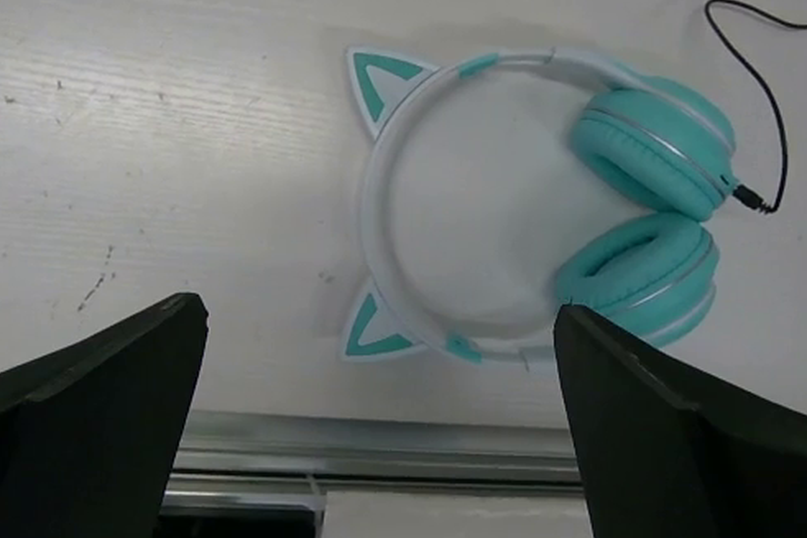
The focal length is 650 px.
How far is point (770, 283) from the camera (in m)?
0.421
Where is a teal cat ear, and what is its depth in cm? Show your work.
Pixel: (387, 78)
Opposite edges: (348, 50), (402, 98)
Apparent size = sqrt((402 - 348)**2 + (98 - 50)**2) = 72 px
Real size ~ 3.8 cm
Distance from the camera = focal length * real size / apparent size = 650 * 3.8 / 72 = 34.3 cm
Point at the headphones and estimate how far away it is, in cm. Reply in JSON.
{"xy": [650, 135], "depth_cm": 32.0}
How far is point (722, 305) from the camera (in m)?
0.417
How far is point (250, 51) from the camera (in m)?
0.349
